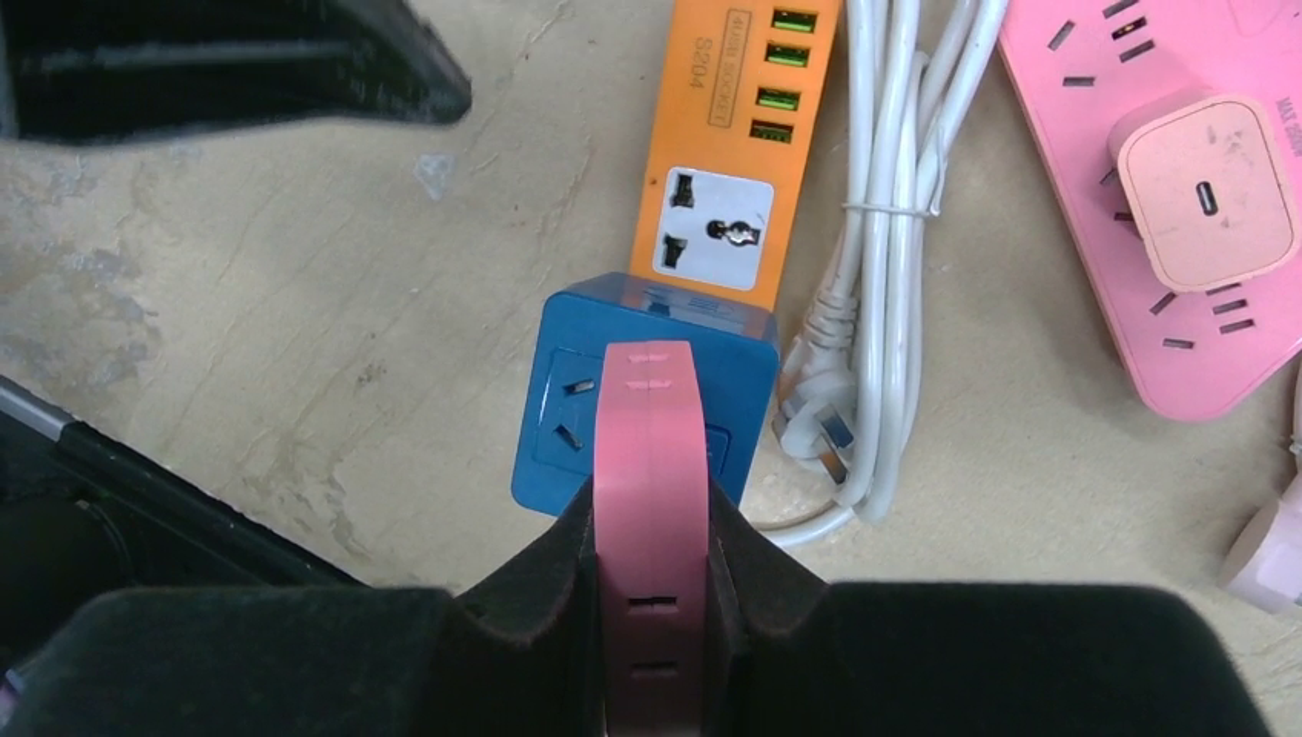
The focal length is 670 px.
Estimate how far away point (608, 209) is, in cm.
24.5
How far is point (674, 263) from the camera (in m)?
0.217
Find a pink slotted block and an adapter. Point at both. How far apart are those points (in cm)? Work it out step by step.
Pink slotted block: at (1204, 341), depth ≈ 19.5 cm
Adapter: at (748, 54), depth ≈ 19.9 cm
Difference across the image ≈ 16.0 cm
Depth difference = 19.9 - 19.5 = 0.4 cm
Straight-line distance = sqrt(difference across the image^2 + depth difference^2) = sqrt(16.0^2 + 0.4^2) = 16.0 cm
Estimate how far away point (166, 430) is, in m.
0.295
